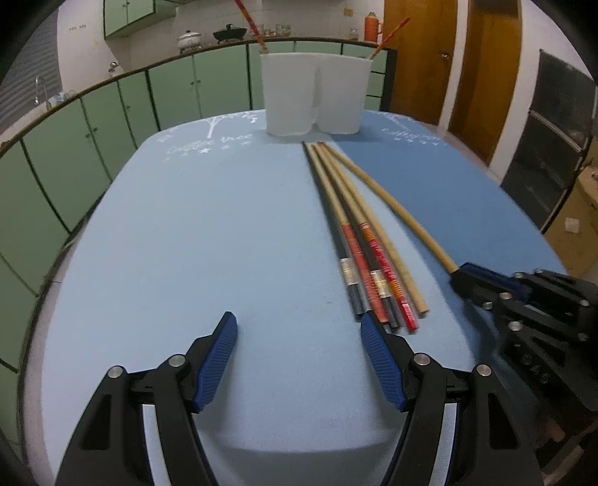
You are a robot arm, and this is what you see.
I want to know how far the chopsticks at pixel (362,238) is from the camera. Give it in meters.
From the viewpoint of this photo, the chopsticks at pixel (362,238) is 0.159 m away.
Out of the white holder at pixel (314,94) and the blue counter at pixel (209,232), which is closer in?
Of the two, the white holder at pixel (314,94) and the blue counter at pixel (209,232), the one nearest the camera is the blue counter.
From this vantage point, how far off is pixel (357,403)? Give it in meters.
From where the picture was taken, pixel (357,403) is about 0.094 m away.
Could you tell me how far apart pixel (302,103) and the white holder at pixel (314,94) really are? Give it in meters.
Straight-line distance, pixel (302,103) to the white holder at pixel (314,94): 0.023 m.
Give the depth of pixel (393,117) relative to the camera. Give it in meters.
The estimated depth of pixel (393,117) from the camera is 0.391 m.
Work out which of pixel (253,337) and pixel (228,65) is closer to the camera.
Pixel (253,337) and pixel (228,65) differ in depth, and the closer of them is pixel (253,337).
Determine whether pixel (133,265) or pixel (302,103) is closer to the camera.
Pixel (133,265) and pixel (302,103) differ in depth, and the closer of them is pixel (133,265).
